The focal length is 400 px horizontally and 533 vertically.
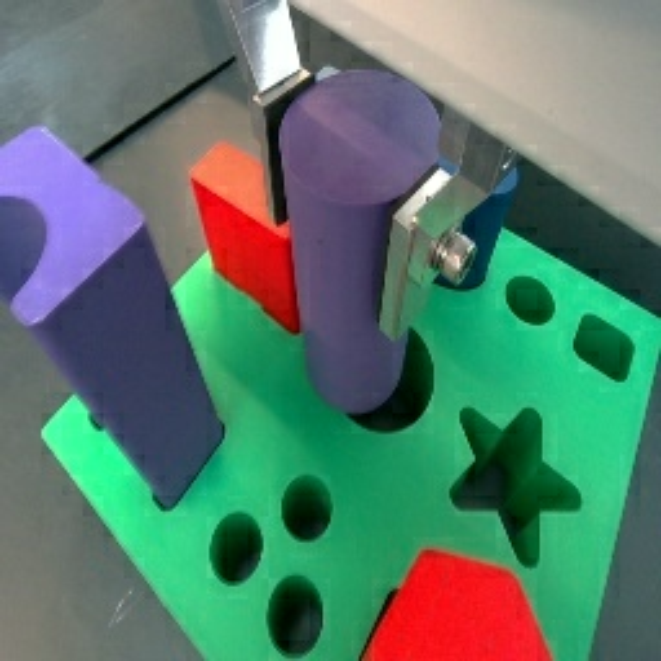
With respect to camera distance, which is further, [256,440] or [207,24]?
[207,24]

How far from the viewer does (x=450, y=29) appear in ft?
0.222

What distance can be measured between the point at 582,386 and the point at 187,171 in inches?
12.57

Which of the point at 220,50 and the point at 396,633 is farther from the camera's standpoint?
the point at 220,50

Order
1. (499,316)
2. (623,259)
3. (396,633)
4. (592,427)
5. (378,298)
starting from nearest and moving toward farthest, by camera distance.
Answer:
(396,633) < (378,298) < (592,427) < (499,316) < (623,259)

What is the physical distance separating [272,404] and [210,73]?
33.5 cm

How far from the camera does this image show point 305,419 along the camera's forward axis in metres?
0.192

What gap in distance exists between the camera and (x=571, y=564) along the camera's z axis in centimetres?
16.1

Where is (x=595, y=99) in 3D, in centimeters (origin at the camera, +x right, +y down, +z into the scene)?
(4.0, -2.5, 5.8)

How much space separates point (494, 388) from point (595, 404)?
4.8cm

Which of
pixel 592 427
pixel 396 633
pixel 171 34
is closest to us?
pixel 396 633

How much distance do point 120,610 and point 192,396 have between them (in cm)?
11.1

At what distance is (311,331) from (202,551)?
0.082 m

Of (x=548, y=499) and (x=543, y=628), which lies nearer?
(x=543, y=628)

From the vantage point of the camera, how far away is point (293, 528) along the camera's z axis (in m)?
0.202

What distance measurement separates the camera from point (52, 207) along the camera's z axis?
11.2cm

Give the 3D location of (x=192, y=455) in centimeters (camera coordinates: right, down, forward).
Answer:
(-5.6, 4.0, 17.2)

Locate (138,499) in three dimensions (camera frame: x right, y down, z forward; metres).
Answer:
(-0.081, 0.056, 0.176)

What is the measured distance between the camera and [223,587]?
0.524 feet

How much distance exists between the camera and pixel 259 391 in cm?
19.9

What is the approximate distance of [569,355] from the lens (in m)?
0.205

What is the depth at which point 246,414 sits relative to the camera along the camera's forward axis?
0.193m

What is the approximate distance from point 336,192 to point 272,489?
106mm
